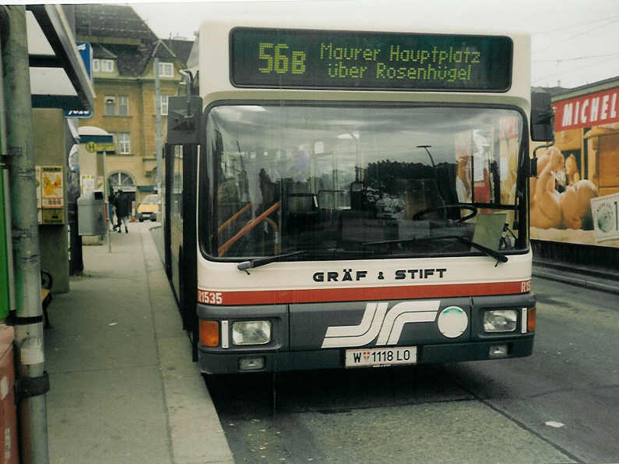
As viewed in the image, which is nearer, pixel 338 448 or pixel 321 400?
pixel 338 448

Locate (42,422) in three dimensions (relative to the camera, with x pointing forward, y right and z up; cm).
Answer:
(331, -127, -91)

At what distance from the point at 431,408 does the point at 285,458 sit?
4.60ft

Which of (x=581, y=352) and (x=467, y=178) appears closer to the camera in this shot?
(x=467, y=178)

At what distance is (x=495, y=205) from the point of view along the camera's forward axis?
5.06 m

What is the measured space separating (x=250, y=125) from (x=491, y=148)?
5.73 ft

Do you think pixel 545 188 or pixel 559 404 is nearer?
pixel 559 404

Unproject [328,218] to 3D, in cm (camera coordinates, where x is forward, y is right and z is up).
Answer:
(477, 13, 9)

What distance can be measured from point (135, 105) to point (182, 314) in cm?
998

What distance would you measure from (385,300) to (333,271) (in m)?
0.43

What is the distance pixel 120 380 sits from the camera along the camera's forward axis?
5.79 meters

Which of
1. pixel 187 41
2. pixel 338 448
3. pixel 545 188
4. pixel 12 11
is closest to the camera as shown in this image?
pixel 12 11

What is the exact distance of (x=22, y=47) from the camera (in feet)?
10.0

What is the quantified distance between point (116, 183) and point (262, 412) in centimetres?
4091

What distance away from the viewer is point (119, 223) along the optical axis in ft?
82.7

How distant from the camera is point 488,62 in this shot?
4.89 meters

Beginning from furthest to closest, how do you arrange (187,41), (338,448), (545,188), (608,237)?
(545,188)
(608,237)
(187,41)
(338,448)

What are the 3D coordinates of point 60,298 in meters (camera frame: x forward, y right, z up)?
(10.20, -3.65, -0.97)

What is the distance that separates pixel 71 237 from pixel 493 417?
9.59m

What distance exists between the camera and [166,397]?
17.4 feet

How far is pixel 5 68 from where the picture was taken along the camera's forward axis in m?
3.01

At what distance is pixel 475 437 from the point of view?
4666mm

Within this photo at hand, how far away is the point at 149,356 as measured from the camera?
663 centimetres
